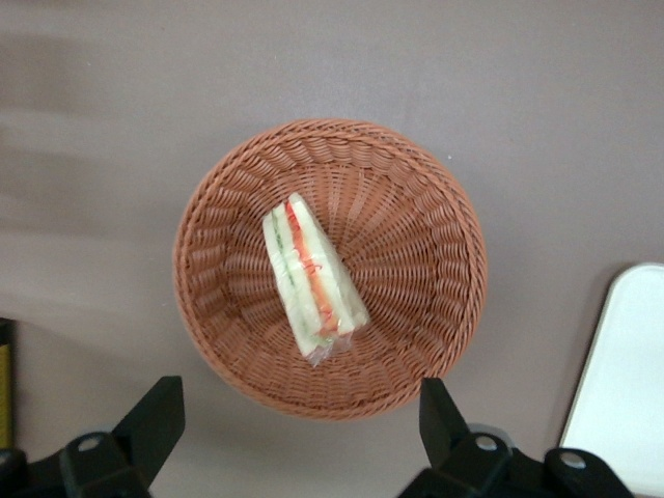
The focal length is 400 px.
Q: What's the camera's distance to pixel column 514, row 475? Measure in millimeters. Tell me briefly.
A: The scene depth at pixel column 514, row 475 is 98 millimeters.
Q: So how far away from us is pixel column 246, row 301 in this picture? Measure in millimeters. Answer in a sentence.
A: From the look of it, pixel column 246, row 301 is 427 millimeters from the camera.
Q: Depth to pixel column 73, row 187, please. Measure in millimeters. Answer in a sentence.
A: Seen from the camera, pixel column 73, row 187 lies at a depth of 421 millimeters.
Q: Between pixel column 246, row 301 and pixel column 525, row 145, what's the distance? Measure in millimeters. Answer in a sentence.
A: The distance from pixel column 246, row 301 to pixel column 525, row 145 is 323 millimeters.
Q: Tell me how far into the scene pixel column 525, row 145 sits, measured from the camera. Measure in millimeters. Answer in a sentence.
A: The z-distance from the camera to pixel column 525, row 145 is 392 millimeters.
